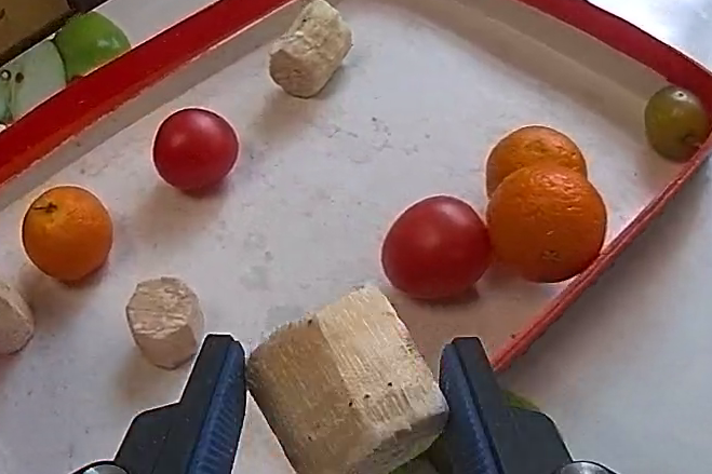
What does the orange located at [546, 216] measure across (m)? 0.035 meters
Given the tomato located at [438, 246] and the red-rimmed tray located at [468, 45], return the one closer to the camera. The tomato
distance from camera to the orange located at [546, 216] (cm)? 18.3 centimeters
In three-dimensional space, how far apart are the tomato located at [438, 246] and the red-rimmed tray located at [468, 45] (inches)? 5.2 inches
